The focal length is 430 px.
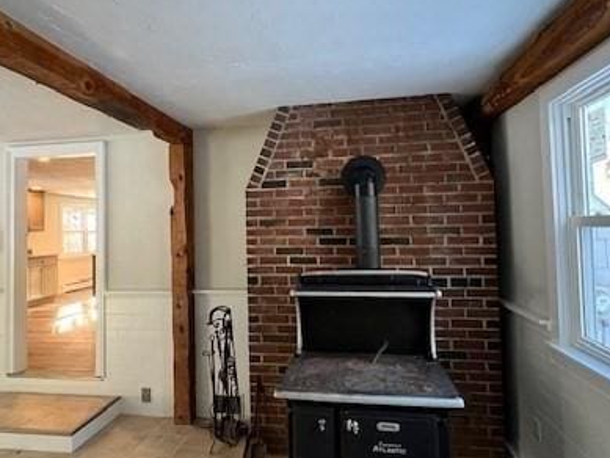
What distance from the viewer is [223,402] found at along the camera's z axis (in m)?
3.45

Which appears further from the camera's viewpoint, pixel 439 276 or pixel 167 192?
pixel 167 192

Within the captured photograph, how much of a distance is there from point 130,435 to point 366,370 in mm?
2093

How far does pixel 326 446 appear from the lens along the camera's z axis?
6.76 feet

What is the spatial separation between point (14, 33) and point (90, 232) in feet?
32.0

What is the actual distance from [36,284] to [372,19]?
8.38 m

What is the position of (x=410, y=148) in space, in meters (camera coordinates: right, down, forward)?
(0.72, -0.56, 3.02)

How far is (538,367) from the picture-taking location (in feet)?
8.16

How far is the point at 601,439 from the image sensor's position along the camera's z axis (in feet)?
6.15

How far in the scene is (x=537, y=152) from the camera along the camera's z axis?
2.43 meters

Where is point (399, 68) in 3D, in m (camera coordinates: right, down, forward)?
(0.52, -0.90, 2.43)

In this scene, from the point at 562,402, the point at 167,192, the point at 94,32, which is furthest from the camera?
the point at 167,192

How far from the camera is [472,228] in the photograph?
2956 mm

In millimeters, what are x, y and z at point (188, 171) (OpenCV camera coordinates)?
(-972, -478, 3570)

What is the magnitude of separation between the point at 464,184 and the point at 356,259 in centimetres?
89

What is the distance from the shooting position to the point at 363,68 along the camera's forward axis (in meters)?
2.40

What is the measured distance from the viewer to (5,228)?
12.8ft

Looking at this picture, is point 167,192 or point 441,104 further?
point 167,192

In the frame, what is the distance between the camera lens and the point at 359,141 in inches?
121

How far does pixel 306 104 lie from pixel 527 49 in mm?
1404

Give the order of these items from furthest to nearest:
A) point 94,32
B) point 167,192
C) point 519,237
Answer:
1. point 167,192
2. point 519,237
3. point 94,32

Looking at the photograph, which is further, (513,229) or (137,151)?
(137,151)

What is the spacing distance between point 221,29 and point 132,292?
102 inches
